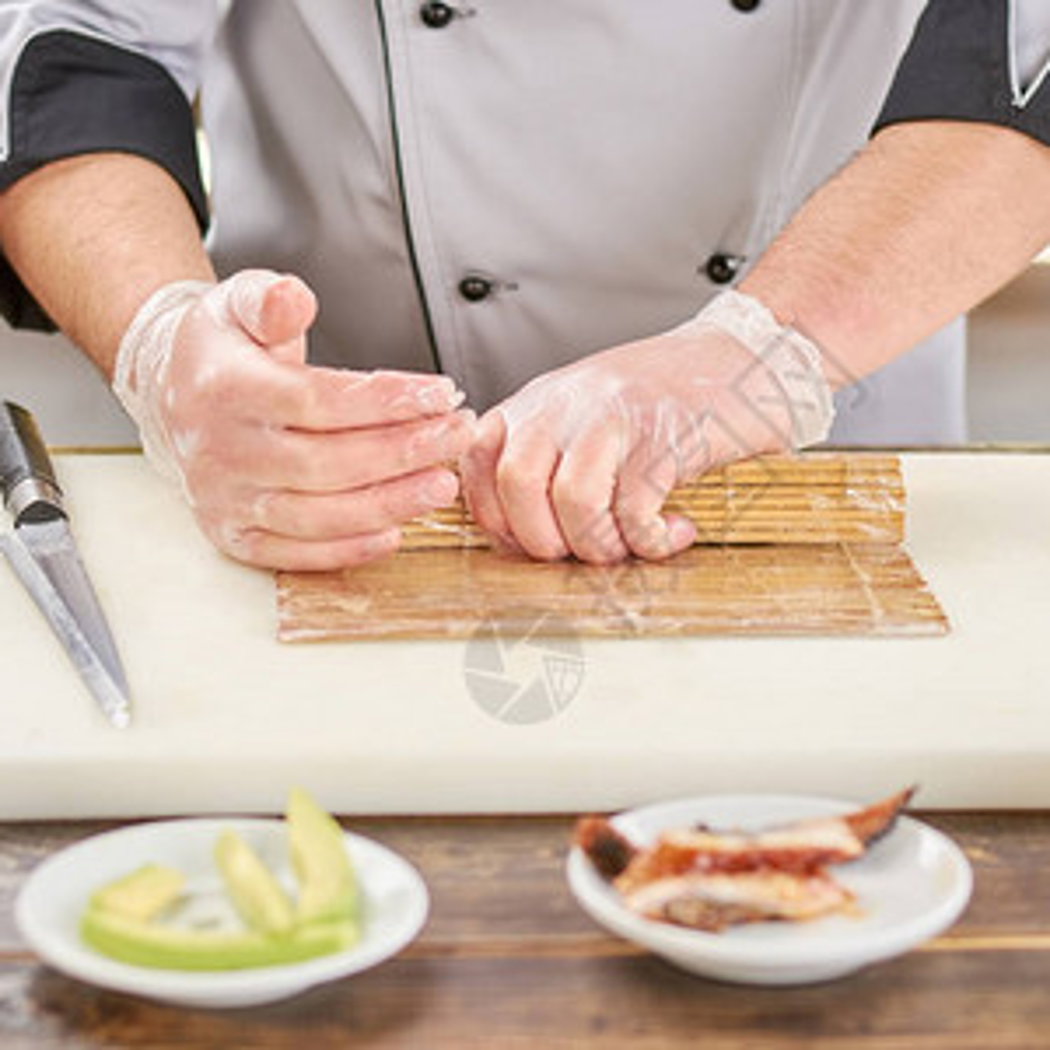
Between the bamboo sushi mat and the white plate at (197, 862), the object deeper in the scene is the bamboo sushi mat.
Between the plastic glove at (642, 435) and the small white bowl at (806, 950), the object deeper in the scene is the plastic glove.
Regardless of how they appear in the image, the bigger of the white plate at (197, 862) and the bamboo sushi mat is the bamboo sushi mat.
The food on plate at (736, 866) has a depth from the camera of 44.5 inches.
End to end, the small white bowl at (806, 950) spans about 5.1 inches.
